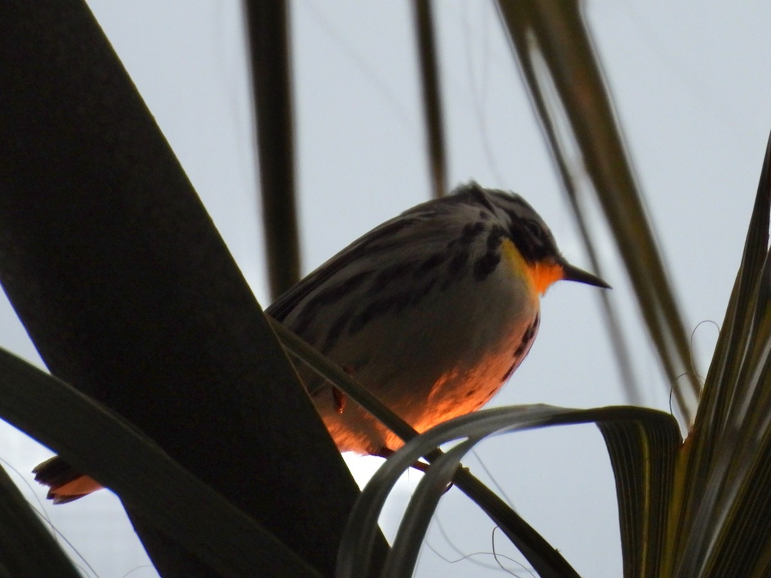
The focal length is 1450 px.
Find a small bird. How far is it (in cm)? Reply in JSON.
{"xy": [416, 316], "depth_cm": 29.8}
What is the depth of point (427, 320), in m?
0.296
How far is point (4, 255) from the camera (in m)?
0.184
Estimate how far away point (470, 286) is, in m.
0.303
